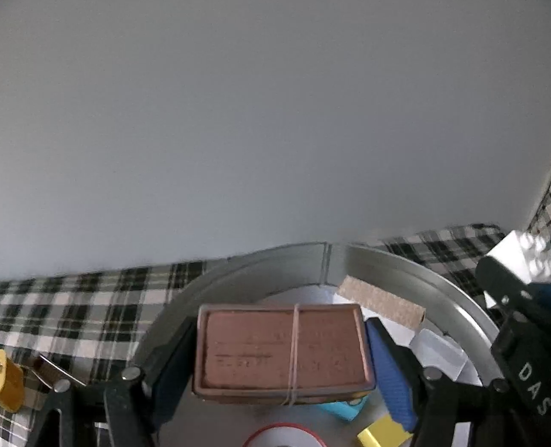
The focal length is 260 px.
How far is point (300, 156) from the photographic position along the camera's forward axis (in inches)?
10.58

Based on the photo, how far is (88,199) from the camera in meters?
0.243

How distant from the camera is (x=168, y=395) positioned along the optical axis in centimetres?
6.8

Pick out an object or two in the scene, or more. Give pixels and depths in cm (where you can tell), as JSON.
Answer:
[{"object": "flat copper-coloured tin", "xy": [282, 352], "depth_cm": 9.3}, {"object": "checked cloth", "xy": [55, 302]}, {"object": "cork block", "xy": [380, 300], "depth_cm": 19.1}, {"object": "yellow block", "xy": [382, 434], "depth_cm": 10.9}, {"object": "yellow cylinder", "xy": [3, 382]}, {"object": "light blue block", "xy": [342, 408], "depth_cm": 13.5}]

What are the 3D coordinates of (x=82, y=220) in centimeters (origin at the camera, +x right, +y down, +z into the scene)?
(-23.4, -1.1, 25.3)

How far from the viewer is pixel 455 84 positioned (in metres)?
0.238

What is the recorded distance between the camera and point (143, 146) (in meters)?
0.232

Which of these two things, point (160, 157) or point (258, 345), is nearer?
point (258, 345)

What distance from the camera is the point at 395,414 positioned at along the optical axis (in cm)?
6.4

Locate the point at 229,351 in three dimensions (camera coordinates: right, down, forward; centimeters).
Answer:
(-1.9, 5.0, 9.3)

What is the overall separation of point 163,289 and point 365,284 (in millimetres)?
211

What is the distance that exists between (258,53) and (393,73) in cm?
14.3

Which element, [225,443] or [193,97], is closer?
[225,443]

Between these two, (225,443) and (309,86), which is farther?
(309,86)

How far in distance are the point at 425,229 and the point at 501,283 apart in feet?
0.974

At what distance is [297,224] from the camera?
1.027ft

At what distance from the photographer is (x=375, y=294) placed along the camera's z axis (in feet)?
0.644

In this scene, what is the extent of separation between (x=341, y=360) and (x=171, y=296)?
21.9 centimetres
